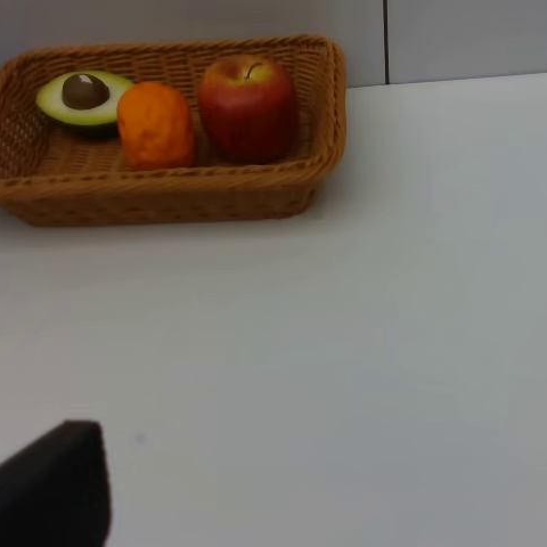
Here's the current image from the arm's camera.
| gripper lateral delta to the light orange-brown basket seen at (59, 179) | left: 0.219 metres |
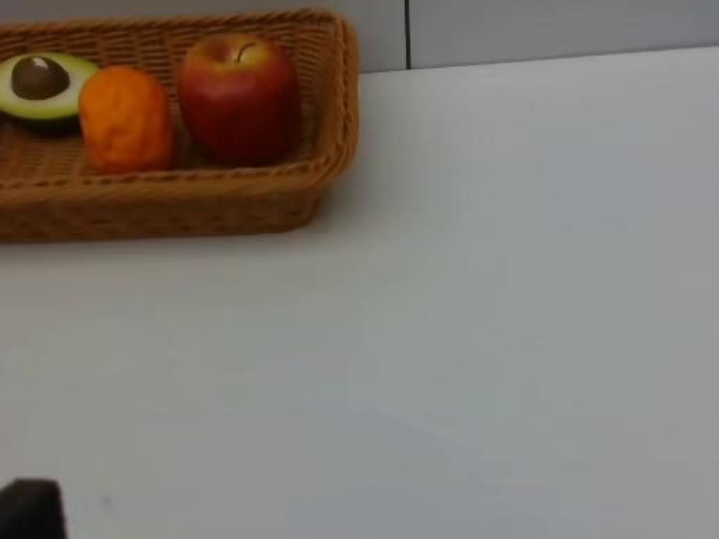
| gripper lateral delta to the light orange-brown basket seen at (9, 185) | left: 0.219 metres |
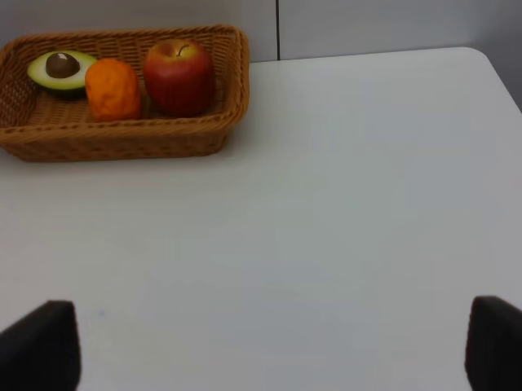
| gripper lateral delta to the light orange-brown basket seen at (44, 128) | left: 0.219 metres |
